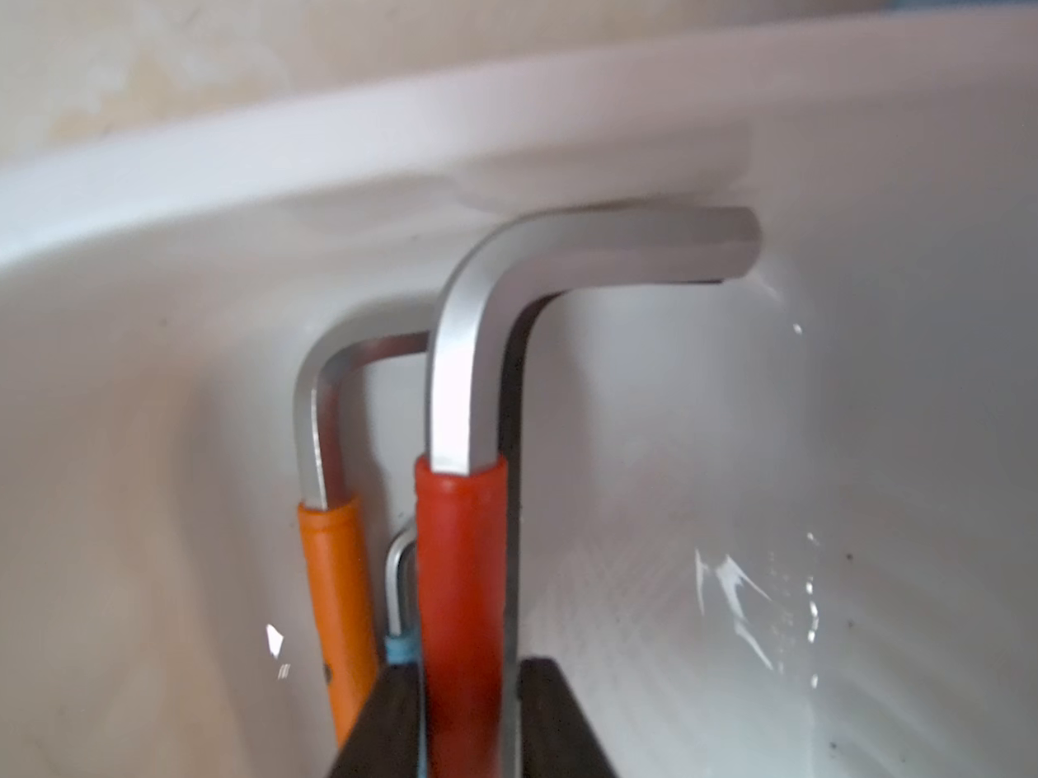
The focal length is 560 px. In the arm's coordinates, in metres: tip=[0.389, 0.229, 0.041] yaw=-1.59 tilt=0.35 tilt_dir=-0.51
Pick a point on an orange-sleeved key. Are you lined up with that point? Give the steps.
Orange-sleeved key: at (338, 588)
Spot straight below the gripper: (486, 715)
Error right in the picture ≈ -0.024 m
Error up in the picture ≈ 0.020 m
Picture right, in the arm's axes = (cos(yaw), sin(yaw)) = (cos(-1.59), sin(-1.59)) = (-0.019, -1.000)
Picture up, in the arm's axes = (-sin(yaw), cos(yaw)) = (1.000, -0.019)
Move = error right · picture right + error up · picture up = -0.024 · (-0.019, -1.000) + 0.020 · (1.000, -0.019) = (0.020, 0.024) m
Target = tip + move = (0.389, 0.229) + (0.020, 0.024) = (0.409, 0.253) m
Length of the move = √(0.020² + 0.024²) = 0.031 m
Lined up (within 0.02 m)? 0.031 ≥ 0.02, so no
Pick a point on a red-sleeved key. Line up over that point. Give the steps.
Red-sleeved key: at (457, 588)
Spot straight below the gripper: (486, 715)
Error right in the picture ≈ -0.007 m
Error up in the picture ≈ 0.028 m
Picture right, in the arm's axes = (cos(yaw), sin(yaw)) = (cos(-1.59), sin(-1.59)) = (-0.019, -1.000)
Picture up, in the arm's axes = (-sin(yaw), cos(yaw)) = (1.000, -0.019)
Move = error right · picture right + error up · picture up = -0.007 · (-0.019, -1.000) + 0.028 · (1.000, -0.019) = (0.028, 0.006) m
Target = tip + move = (0.389, 0.229) + (0.028, 0.006) = (0.417, 0.235) m
Length of the move = √(0.028² + 0.006²) = 0.029 m
Lined up to begin with (within 0.02 m)? 0.029 ≥ 0.02, so no
